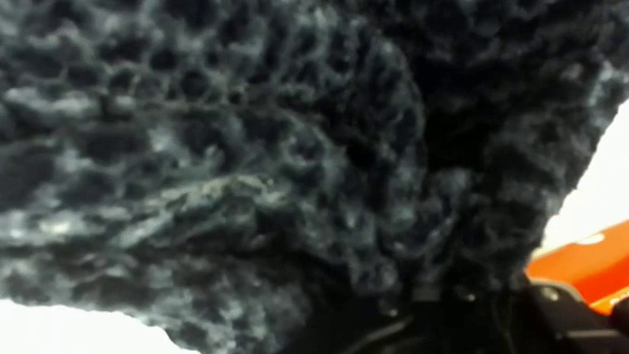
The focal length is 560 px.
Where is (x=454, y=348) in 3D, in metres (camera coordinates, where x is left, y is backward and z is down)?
(-0.026, -0.099, 0.031)

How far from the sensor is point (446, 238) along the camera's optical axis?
130 millimetres

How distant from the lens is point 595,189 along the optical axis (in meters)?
0.364

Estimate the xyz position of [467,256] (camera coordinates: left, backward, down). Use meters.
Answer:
(-0.036, -0.128, 0.019)

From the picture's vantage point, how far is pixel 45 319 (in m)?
0.250

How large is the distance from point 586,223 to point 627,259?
3.6 cm

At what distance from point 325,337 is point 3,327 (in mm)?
191

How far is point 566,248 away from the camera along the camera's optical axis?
362 mm

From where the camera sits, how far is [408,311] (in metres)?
0.118

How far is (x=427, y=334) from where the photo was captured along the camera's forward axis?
11.8 centimetres

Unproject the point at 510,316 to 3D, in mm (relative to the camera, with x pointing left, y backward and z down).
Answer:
(-43, -118, 31)

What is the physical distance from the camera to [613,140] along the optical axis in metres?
0.355

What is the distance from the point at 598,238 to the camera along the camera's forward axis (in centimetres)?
36.8

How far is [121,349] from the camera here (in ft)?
0.880
